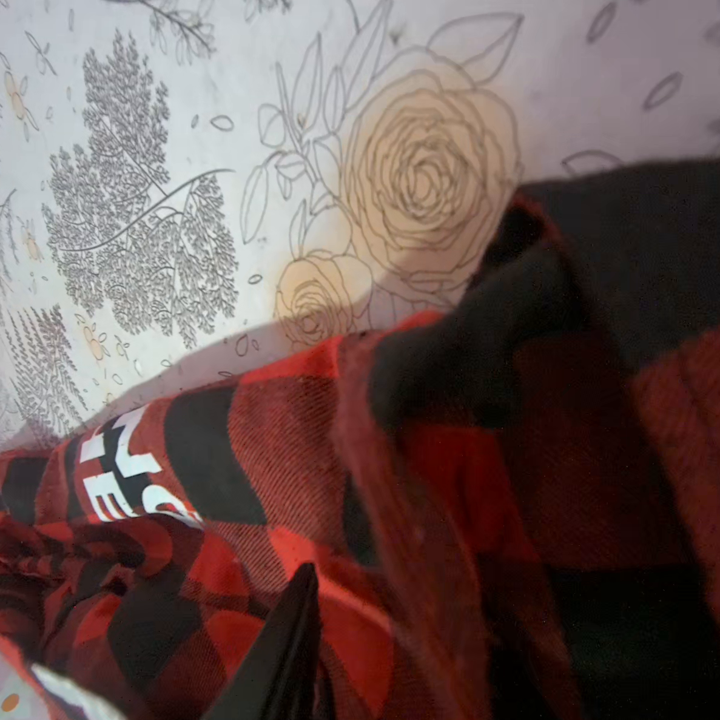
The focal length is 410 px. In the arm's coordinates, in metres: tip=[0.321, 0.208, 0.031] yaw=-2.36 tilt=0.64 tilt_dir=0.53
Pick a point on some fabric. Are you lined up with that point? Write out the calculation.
Fabric: pixel (134, 185)
Spot straight below the gripper: (416, 540)
Error right in the picture ≈ -0.106 m
Error up in the picture ≈ 0.084 m
Picture right, in the arm's axes = (cos(yaw), sin(yaw)) = (cos(-2.36), sin(-2.36)) = (-0.710, -0.704)
Picture up, in the arm's axes = (-sin(yaw), cos(yaw)) = (0.704, -0.710)
Move = error right * picture right + error up * picture up = -0.106 * (-0.710, -0.704) + 0.084 * (0.704, -0.710) = (0.134, 0.015) m
Target = tip + move = (0.321, 0.208) + (0.134, 0.015) = (0.455, 0.223) m
Length of the move = sqrt(0.134^2 + 0.015^2) = 0.135 m
Lined up (within 0.02 m)? 0.135 >= 0.02, so no
